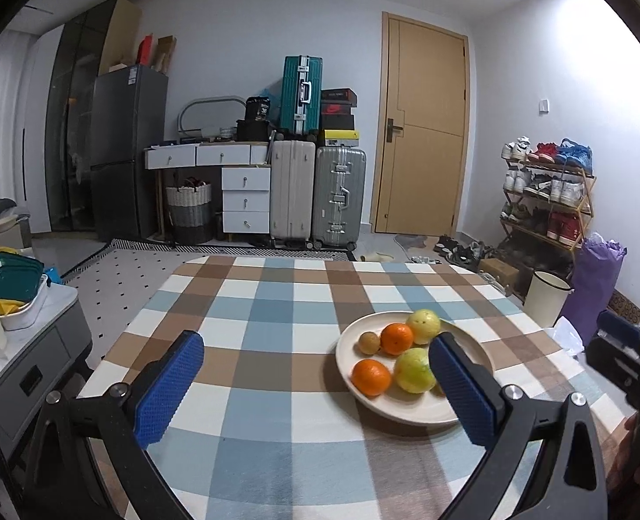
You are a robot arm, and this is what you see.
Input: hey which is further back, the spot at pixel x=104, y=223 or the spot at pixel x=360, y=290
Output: The spot at pixel x=104, y=223, it's more distant.
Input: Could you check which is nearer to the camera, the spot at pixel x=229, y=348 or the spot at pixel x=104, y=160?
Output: The spot at pixel x=229, y=348, it seems.
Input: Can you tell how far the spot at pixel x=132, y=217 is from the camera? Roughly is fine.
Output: The depth is 6 ft.
